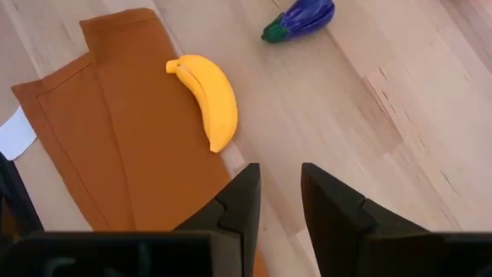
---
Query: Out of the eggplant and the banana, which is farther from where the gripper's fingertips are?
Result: the eggplant
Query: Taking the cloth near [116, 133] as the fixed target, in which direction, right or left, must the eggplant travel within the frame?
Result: left
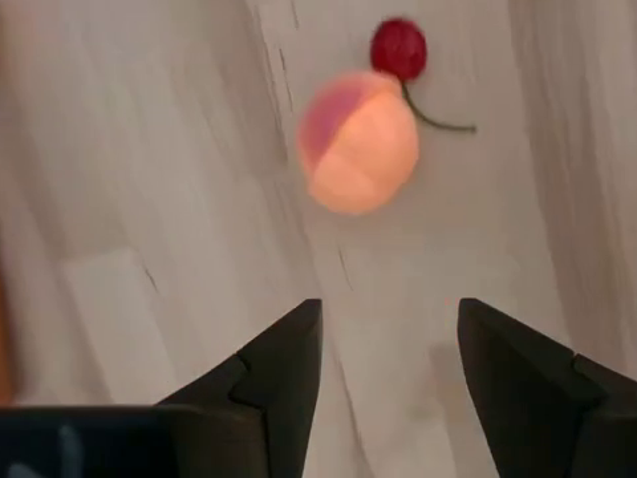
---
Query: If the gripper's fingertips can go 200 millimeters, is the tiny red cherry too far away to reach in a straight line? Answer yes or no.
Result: no
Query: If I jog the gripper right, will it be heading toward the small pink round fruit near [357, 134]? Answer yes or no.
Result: no
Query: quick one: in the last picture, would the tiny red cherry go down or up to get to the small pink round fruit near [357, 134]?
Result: down
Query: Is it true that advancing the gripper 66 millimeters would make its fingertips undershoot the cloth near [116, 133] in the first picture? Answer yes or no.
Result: yes
